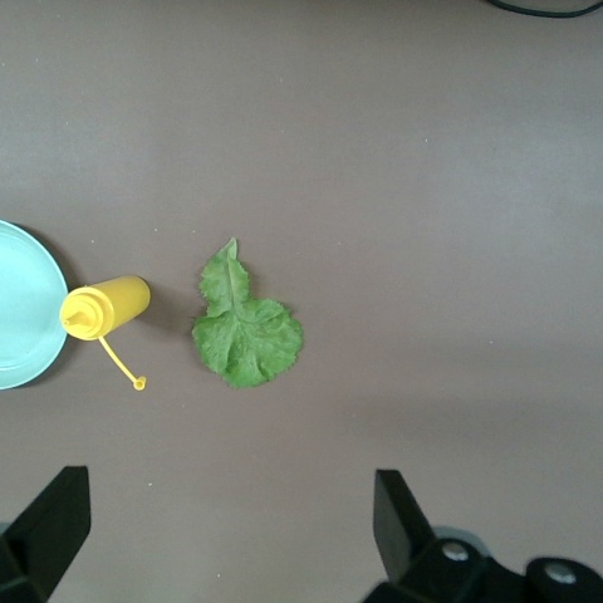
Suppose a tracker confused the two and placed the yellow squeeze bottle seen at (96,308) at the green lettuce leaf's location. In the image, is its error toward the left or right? Right.
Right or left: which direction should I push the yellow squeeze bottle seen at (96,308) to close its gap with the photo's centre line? Right.
